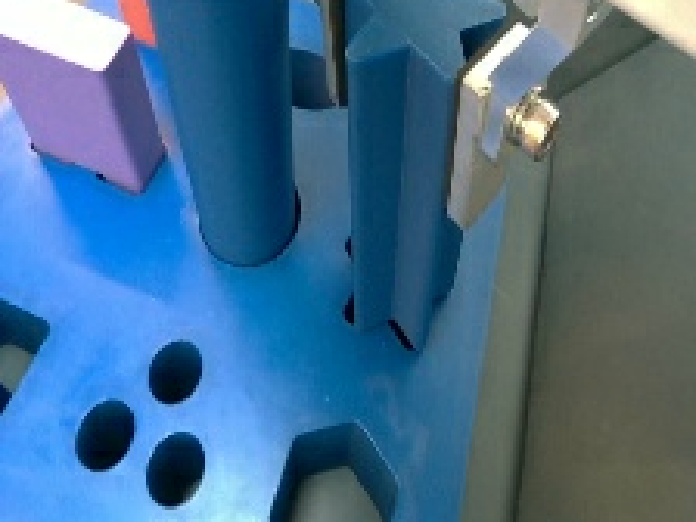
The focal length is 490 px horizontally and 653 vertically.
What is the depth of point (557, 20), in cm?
9.5
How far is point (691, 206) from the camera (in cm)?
22.6
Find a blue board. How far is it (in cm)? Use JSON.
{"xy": [116, 278], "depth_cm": 19.0}
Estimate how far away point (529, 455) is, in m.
0.223
